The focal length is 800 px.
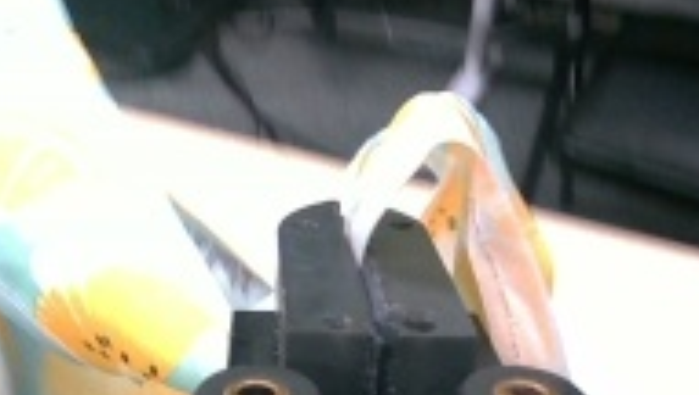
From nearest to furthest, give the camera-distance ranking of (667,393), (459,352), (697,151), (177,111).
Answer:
(459,352), (667,393), (697,151), (177,111)

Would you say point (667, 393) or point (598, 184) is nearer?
point (667, 393)

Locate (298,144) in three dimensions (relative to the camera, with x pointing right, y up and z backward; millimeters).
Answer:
(-108, 108, -1634)

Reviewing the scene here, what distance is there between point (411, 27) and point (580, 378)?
170.9cm

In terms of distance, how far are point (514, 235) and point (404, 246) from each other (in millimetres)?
25

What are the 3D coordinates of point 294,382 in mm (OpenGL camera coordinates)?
(-5, -17, -72)

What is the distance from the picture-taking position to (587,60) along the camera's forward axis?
1.074 meters

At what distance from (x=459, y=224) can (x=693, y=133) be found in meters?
0.918

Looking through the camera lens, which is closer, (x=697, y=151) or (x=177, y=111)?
(x=697, y=151)

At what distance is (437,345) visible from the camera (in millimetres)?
79

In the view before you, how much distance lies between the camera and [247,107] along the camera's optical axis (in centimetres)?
172.1

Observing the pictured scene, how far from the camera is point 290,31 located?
1.996 meters

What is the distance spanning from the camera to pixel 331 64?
1881mm

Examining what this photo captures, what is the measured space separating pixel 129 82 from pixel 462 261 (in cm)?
173.9

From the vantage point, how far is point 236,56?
6.216 ft

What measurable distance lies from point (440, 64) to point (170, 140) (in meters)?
1.414

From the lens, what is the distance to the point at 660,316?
0.432m

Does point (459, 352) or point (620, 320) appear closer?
point (459, 352)

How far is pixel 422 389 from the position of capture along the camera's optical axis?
0.260ft

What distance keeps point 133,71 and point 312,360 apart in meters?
1.761

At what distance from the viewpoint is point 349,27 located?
2.015 metres

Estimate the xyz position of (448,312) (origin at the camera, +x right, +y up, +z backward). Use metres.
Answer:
(0.010, -0.012, -0.084)

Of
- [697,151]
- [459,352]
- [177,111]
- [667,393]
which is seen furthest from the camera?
[177,111]
